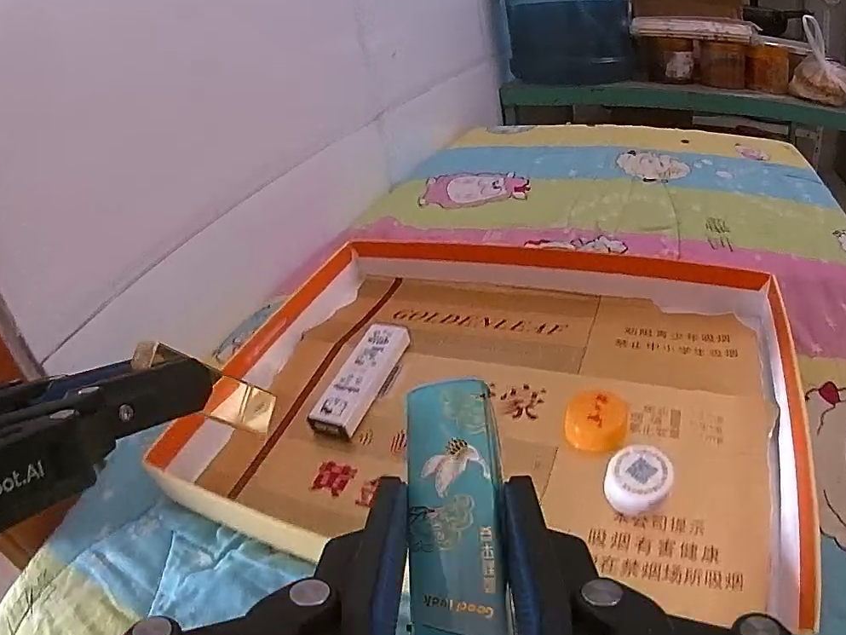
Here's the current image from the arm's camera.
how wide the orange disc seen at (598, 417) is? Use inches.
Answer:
About 1.2in.
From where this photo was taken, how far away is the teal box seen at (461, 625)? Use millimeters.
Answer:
Approximately 102mm.
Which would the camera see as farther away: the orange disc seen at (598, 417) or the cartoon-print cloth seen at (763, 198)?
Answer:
The cartoon-print cloth is the more distant one.
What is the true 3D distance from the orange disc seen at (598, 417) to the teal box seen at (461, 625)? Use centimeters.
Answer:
The distance is about 15.1cm.
